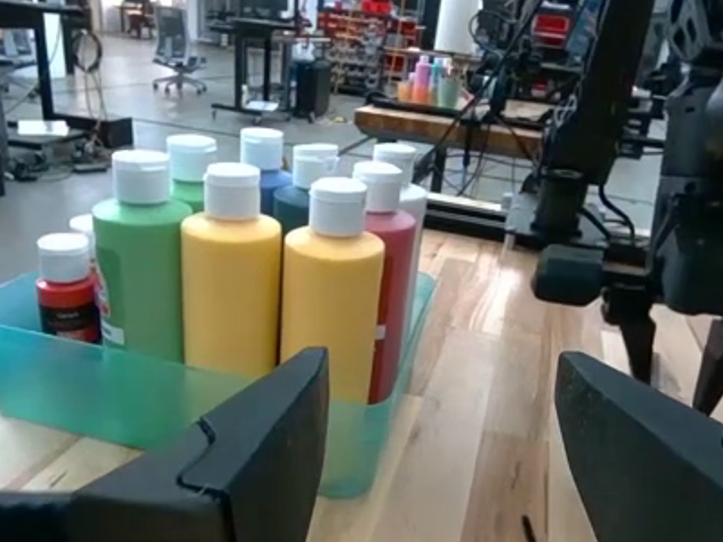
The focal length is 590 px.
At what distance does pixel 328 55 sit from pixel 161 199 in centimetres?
422.4

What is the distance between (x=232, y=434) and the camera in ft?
0.24

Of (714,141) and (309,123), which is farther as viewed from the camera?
(309,123)

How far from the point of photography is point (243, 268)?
0.29 meters

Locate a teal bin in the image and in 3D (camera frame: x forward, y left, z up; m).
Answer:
(47, 342), at (0.333, 0.175, -0.040)

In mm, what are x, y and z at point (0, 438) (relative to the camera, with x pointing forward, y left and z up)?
(357, 216, -101)

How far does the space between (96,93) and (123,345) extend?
462.8 centimetres

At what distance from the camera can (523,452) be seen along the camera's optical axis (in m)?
0.38

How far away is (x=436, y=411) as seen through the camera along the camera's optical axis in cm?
41.9

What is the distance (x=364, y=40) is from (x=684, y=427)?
4329 mm

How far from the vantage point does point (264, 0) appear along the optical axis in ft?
13.81

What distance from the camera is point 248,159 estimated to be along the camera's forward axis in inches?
14.84

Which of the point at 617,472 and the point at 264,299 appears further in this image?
the point at 264,299

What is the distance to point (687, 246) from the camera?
0.988ft

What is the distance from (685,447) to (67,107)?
466.2 centimetres

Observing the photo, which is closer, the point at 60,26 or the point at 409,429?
the point at 409,429

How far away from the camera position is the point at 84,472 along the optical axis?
0.33m

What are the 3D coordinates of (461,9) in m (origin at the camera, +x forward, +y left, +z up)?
(2.093, -0.361, 0.933)
